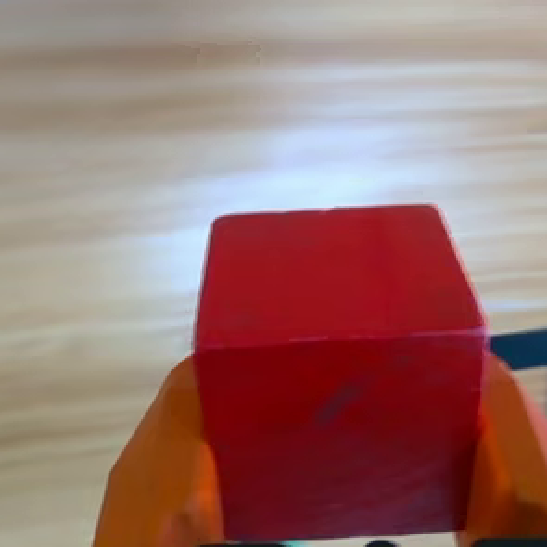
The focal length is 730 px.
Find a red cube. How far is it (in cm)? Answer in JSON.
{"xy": [340, 330], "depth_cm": 9.9}
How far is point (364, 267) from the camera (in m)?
0.110
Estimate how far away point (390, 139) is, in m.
0.289
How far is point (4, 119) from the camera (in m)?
0.268
